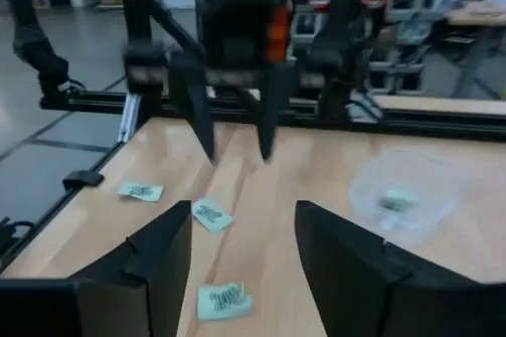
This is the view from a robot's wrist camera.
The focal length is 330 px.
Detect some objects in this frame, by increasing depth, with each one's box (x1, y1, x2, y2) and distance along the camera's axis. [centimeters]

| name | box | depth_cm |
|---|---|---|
| green paper packet | [197, 283, 254, 321] | 31.2 |
| green paper packet | [378, 189, 418, 212] | 41.7 |
| green paper packet | [192, 198, 234, 233] | 41.9 |
| clear plastic bowl | [349, 150, 462, 244] | 43.9 |
| green paper packet | [118, 182, 164, 202] | 45.9 |

